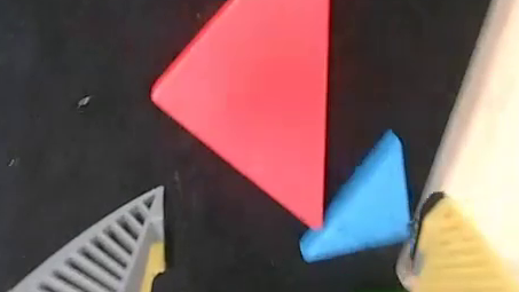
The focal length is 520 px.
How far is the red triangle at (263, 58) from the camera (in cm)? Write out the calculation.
Real size ≈ 4.0 cm
Edges: (179, 56), (327, 61)
Size in the image = √((327 − 179)² + (61 − 56)²) = 148 px
Distance = focal length × real size ÷ size in the image = 520 × 4.0 ÷ 148 = 14.1 cm
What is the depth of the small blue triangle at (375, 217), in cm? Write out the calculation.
Real size ≈ 2.5 cm
Edges: (340, 189), (403, 239)
Size in the image = √((403 − 340)² + (239 − 189)²) = 80 px
Distance = focal length × real size ÷ size in the image = 520 × 2.5 ÷ 80 = 16.2 cm
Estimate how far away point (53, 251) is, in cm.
17.4
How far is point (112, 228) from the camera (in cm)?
10.9
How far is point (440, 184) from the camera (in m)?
0.158
